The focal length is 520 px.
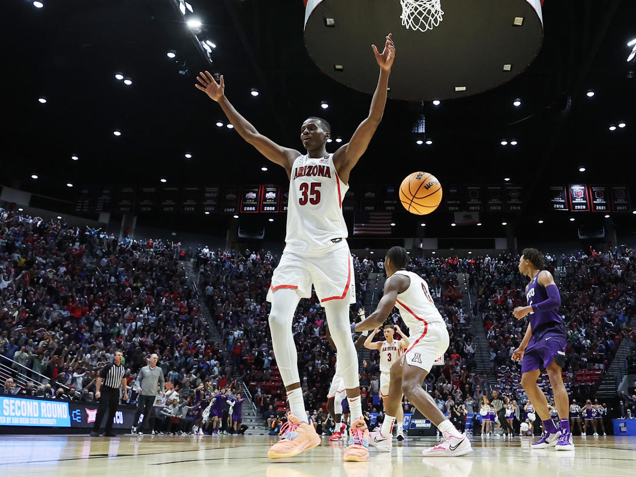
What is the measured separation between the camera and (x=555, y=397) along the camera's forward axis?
457 centimetres

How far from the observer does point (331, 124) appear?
18.9m

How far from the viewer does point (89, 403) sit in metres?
11.0

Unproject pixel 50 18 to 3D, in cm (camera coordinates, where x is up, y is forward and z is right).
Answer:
(576, 1348, -703)

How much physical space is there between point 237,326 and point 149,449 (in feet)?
54.4

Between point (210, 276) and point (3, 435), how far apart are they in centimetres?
1565

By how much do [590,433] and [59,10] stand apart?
18918 mm

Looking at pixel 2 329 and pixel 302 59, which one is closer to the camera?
pixel 2 329

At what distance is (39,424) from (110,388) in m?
1.48

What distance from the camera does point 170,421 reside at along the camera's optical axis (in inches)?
509

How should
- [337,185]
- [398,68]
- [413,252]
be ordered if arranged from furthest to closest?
[413,252], [398,68], [337,185]

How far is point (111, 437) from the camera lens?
27.9 ft

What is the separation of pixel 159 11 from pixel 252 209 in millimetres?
10389

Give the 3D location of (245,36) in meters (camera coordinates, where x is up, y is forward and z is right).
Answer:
(5.20, 13.30, -1.86)

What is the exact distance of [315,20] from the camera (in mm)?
6840

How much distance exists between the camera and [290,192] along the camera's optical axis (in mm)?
3528

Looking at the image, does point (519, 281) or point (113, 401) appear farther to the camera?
point (519, 281)

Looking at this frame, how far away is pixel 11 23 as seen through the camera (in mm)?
13801

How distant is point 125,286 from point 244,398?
6623mm

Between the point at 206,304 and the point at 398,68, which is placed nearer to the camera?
the point at 398,68

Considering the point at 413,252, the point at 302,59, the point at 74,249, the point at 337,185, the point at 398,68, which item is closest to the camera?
the point at 337,185

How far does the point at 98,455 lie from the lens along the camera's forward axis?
3048 mm

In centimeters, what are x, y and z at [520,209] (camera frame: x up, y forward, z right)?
(120, 2136, 827)
